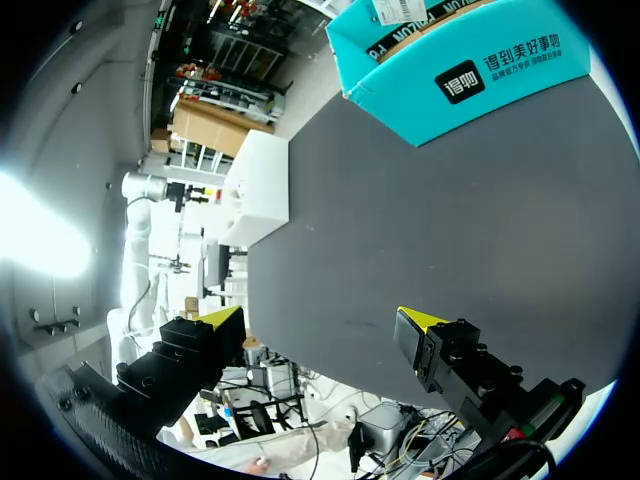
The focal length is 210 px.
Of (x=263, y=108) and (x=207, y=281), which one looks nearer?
(x=207, y=281)

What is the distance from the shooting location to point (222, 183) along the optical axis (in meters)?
4.760

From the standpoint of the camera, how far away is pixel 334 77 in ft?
6.339

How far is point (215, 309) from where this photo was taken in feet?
11.152

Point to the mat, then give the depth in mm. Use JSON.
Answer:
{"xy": [450, 221], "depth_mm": 246}

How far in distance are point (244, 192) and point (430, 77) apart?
0.501 m

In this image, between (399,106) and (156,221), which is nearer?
(399,106)

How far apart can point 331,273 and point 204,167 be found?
533.4 cm

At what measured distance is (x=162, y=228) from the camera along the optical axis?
3.742 meters

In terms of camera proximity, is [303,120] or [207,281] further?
[303,120]

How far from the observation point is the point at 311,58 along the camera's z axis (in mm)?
2535

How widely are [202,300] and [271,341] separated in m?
3.589

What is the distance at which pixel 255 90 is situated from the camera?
2.838 meters

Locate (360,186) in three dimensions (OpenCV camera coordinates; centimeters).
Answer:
(7.4, -9.4, 39.2)

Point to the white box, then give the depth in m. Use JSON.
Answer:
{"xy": [265, 191], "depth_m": 0.579}

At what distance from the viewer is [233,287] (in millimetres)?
3742

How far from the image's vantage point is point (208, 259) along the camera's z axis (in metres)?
2.043

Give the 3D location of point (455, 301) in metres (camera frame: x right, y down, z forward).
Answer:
(0.173, 0.085, 0.225)

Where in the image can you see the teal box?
[470,70]

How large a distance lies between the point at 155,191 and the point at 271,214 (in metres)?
0.494
